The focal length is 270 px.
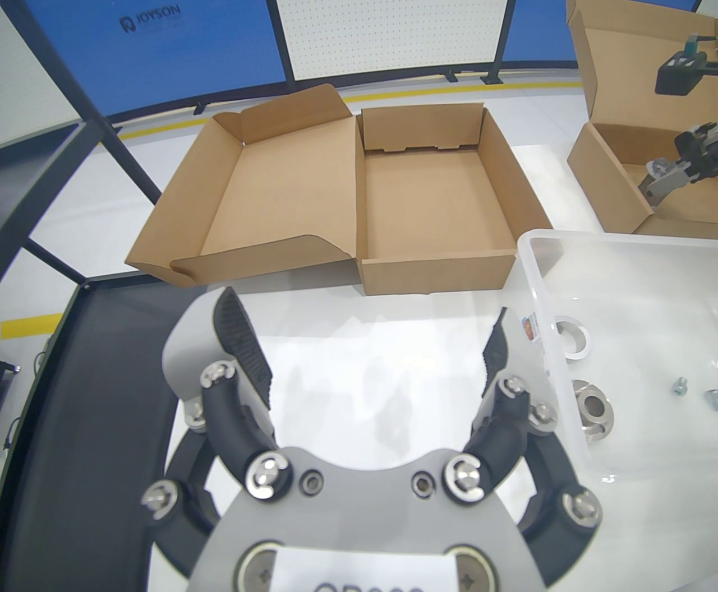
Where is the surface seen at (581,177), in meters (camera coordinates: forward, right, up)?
(0.400, 0.356, 0.189)

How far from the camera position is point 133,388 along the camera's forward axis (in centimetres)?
48.2

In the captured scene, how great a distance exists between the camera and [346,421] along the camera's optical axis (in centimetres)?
25.7

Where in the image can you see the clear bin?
[537, 248]

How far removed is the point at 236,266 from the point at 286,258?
55mm

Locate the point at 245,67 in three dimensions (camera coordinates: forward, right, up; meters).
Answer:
(1.349, -0.584, 1.219)

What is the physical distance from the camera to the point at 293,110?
414 millimetres

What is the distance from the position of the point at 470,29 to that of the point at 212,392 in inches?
73.30

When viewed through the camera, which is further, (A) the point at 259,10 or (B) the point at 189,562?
(A) the point at 259,10

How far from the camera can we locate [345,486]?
61 mm

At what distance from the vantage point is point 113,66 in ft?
4.000

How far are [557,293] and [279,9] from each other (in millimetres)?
1603

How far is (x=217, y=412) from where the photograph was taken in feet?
0.258

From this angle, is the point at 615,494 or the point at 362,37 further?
the point at 362,37

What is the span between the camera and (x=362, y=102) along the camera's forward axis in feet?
4.647

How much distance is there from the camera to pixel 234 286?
349 millimetres

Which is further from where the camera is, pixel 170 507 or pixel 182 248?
pixel 182 248

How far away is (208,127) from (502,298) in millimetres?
491
